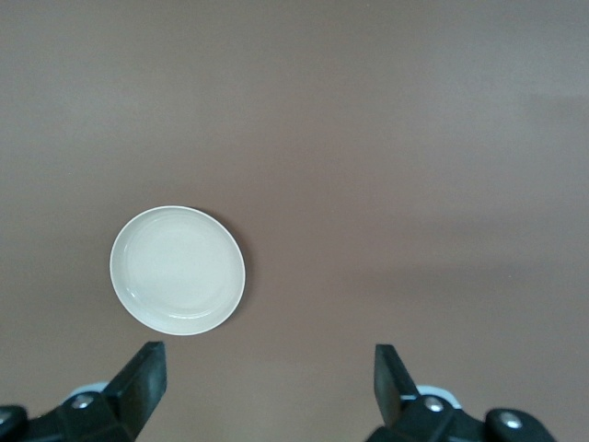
<question>Guess how far the plate is from the lens.</question>
<answer>~21.1 inches.</answer>
<question>width of the plate?</question>
<answer>~7.7 inches.</answer>
